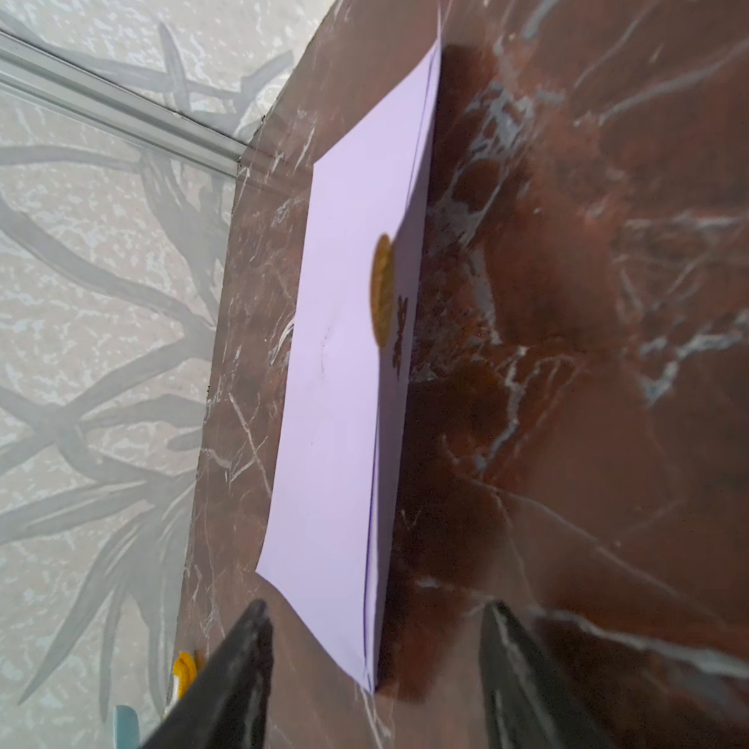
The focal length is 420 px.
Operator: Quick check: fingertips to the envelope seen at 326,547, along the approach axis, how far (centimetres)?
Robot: 6.4cm or so.
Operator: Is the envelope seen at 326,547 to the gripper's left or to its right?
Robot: Left, judging by the image.
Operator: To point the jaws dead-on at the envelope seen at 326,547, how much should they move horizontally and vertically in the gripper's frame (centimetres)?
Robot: It's 2.0cm left and 4.8cm down in the gripper's frame.
